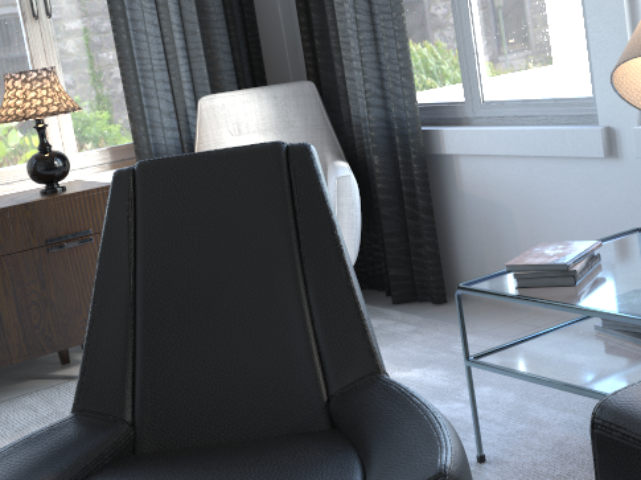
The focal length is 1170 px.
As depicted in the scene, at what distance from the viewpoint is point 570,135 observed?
3388 mm

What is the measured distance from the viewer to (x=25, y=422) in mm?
3507

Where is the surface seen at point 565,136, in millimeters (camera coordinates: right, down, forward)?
(721, -304, 3409)

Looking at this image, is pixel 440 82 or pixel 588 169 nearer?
pixel 588 169

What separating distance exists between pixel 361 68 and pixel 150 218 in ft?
6.84

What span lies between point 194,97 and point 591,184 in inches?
63.8

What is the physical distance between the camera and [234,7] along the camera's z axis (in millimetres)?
4433

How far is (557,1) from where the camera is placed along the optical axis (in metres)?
3.44

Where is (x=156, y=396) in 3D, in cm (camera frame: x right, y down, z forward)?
(-28, 27, 204)

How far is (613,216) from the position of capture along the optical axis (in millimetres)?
3356

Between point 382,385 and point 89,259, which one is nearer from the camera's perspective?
point 382,385

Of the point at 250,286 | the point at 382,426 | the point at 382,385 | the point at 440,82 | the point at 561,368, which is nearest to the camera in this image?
the point at 382,426

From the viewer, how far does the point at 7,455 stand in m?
1.88

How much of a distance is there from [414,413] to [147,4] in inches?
111

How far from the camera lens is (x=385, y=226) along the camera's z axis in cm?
410

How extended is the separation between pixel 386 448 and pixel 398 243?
2459mm

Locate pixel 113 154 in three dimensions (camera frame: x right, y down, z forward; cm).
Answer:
(-75, -31, 431)

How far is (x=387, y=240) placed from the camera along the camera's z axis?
4110 millimetres

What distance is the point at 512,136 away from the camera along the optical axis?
3.61 metres

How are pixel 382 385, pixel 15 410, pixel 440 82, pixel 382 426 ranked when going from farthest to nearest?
1. pixel 440 82
2. pixel 15 410
3. pixel 382 385
4. pixel 382 426

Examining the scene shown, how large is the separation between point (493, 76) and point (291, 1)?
1170 mm

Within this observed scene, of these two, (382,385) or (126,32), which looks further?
(126,32)

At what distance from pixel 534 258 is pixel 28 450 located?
1.12 metres
